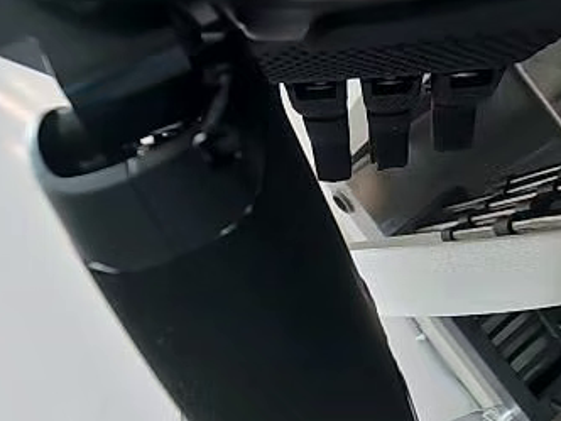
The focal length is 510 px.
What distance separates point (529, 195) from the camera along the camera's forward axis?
0.26m

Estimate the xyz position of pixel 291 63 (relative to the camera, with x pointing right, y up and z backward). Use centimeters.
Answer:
(0.2, 2.2, -7.4)

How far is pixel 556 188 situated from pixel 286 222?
21.5cm

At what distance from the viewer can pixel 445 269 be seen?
0.19 m

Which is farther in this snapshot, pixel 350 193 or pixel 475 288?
pixel 350 193

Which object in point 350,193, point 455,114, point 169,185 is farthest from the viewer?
point 350,193

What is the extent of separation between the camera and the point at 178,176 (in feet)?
0.17

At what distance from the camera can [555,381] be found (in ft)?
1.26

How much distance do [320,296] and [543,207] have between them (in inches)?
7.84

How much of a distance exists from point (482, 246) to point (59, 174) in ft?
0.51

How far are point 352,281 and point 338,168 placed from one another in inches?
4.12

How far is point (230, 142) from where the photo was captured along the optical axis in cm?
5.4

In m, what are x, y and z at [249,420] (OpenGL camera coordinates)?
(-0.004, -0.026, -0.064)

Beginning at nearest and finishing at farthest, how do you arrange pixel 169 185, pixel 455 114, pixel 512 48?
pixel 169 185 → pixel 512 48 → pixel 455 114

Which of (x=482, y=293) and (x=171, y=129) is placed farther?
(x=482, y=293)

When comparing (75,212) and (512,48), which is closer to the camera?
(75,212)

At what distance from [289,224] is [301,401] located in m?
0.02

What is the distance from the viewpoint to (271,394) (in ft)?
0.20

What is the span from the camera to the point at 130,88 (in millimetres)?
53

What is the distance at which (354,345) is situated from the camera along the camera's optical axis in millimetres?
64

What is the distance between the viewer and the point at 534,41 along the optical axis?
7.2 centimetres

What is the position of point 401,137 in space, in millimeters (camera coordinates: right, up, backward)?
(40, 24, -163)

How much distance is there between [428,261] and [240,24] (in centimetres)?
15.1
